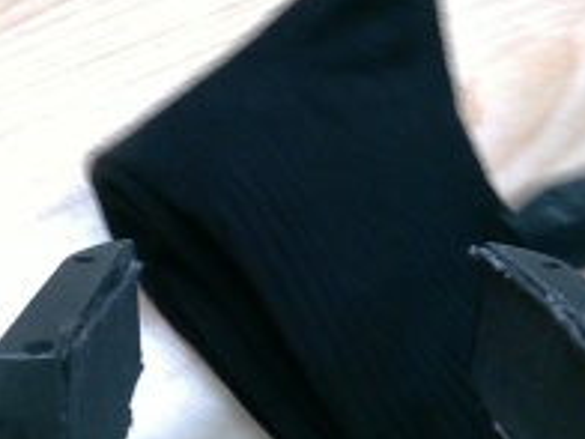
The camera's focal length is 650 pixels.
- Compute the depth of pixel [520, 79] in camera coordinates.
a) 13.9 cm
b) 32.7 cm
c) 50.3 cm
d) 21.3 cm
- d)
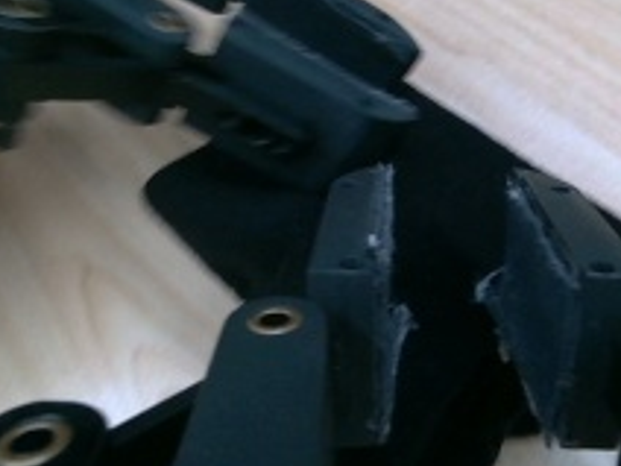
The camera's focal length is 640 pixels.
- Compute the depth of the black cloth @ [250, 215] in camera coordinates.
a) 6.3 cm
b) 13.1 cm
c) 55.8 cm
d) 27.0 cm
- b)
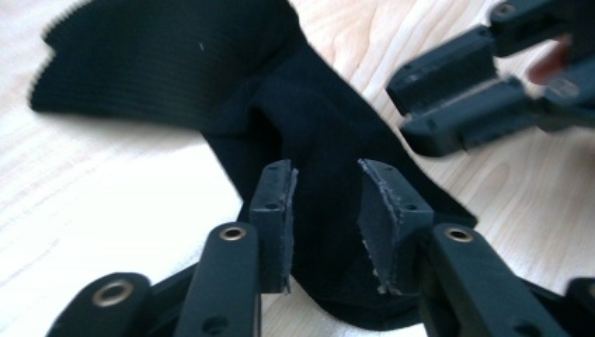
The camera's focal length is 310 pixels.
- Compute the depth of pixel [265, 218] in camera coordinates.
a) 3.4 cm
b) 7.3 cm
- b)
